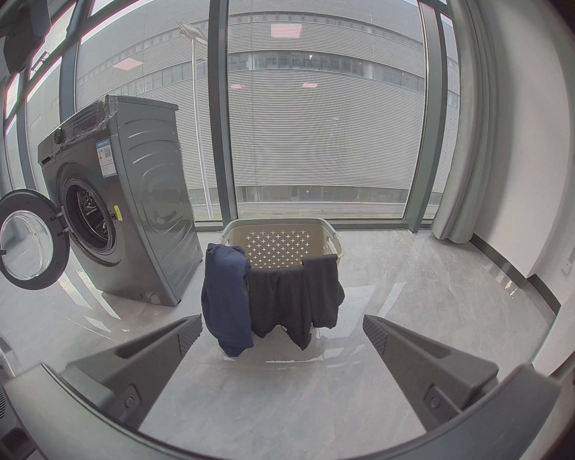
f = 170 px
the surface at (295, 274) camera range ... 18 inches.
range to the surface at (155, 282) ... 23 inches.
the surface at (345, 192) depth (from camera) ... 51 inches.
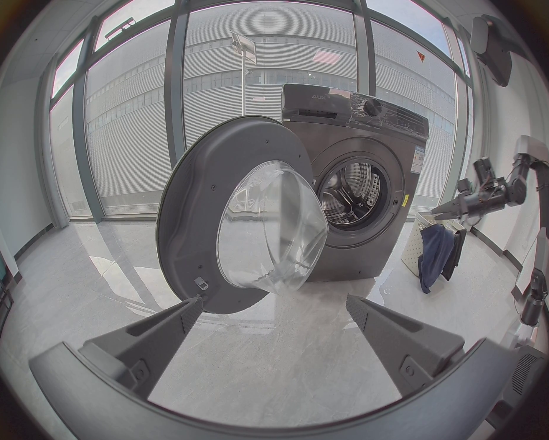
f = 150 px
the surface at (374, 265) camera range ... 28 inches.
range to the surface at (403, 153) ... 18 inches.
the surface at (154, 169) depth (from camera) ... 45 inches.
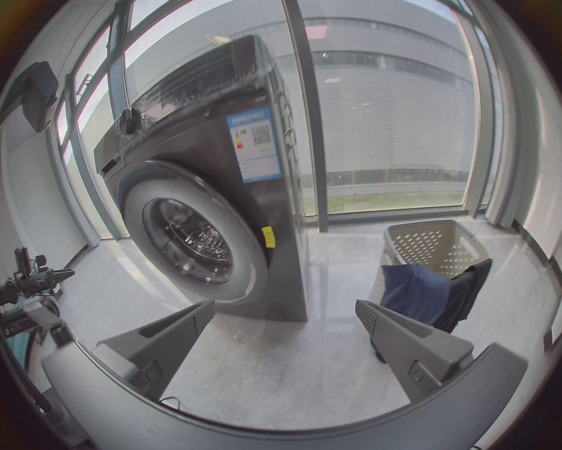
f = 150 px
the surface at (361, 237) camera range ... 38 inches.
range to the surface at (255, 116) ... 8 inches.
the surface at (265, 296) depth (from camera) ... 18 inches.
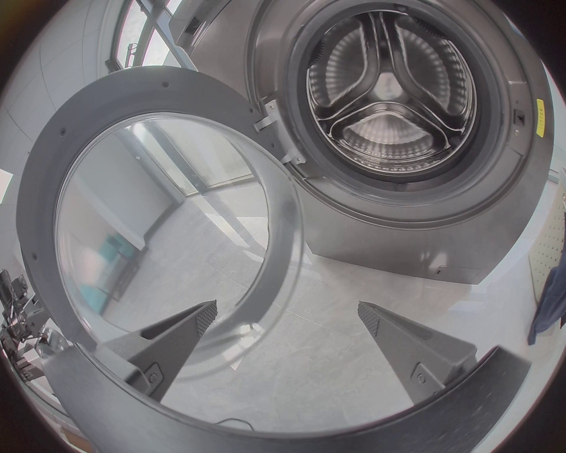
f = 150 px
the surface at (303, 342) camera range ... 16 inches.
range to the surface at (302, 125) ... 9 inches.
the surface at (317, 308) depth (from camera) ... 19 inches.
